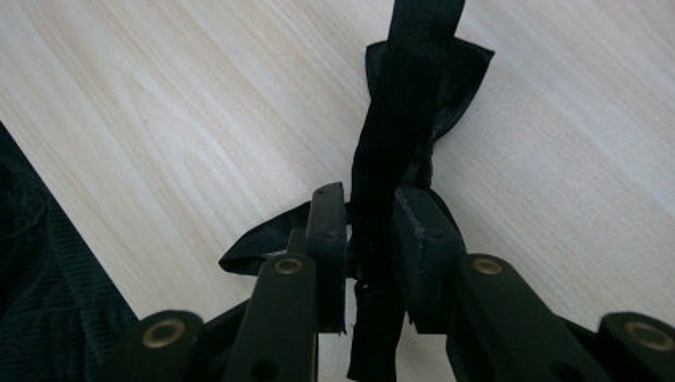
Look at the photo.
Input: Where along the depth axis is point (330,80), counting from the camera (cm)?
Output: approx. 14.8 cm
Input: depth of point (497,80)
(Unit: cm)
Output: approx. 13.7 cm
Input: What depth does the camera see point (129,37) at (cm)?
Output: approx. 16.6 cm
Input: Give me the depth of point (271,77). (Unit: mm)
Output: approx. 152 mm
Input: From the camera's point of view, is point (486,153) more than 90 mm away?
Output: yep
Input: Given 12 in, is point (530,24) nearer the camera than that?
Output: yep
